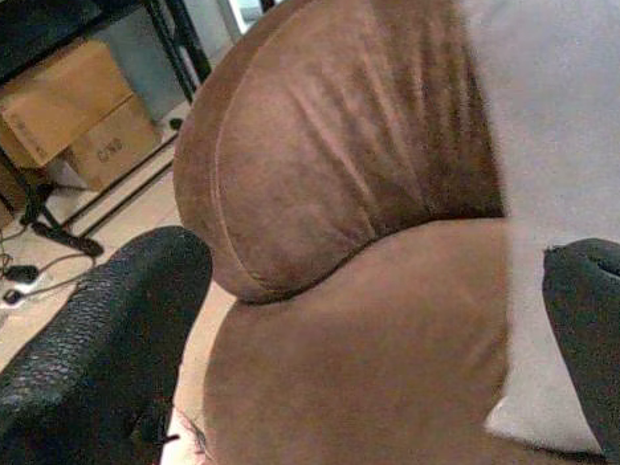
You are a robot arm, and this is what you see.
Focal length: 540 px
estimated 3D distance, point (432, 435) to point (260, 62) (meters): 0.471
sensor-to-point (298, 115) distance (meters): 0.675
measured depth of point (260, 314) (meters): 0.730
